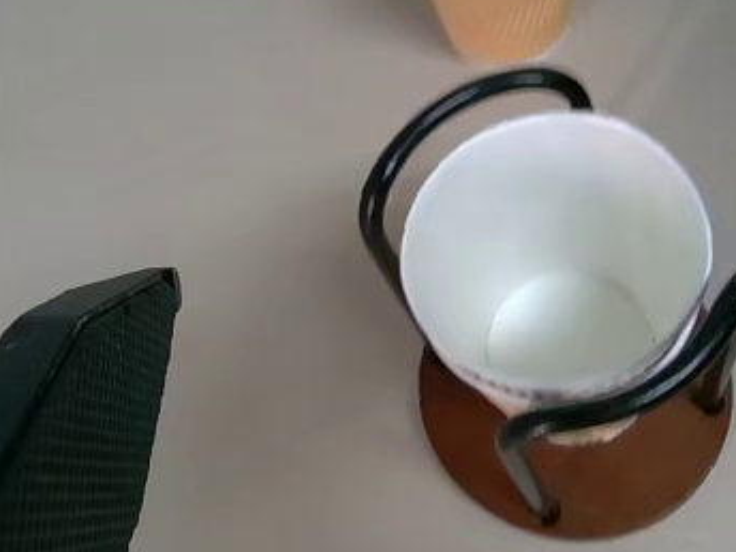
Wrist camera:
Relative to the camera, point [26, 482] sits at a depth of 6.6 cm.
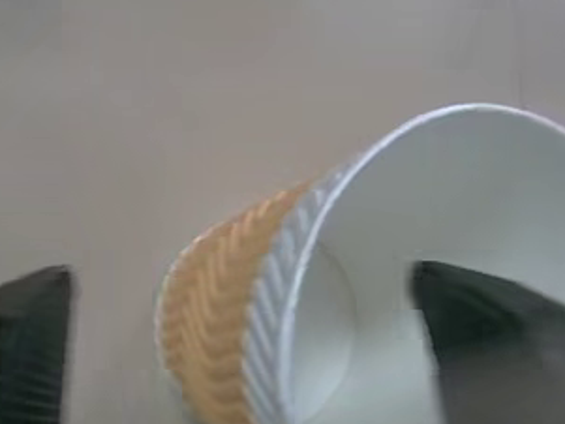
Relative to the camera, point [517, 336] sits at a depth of 8.1 cm.
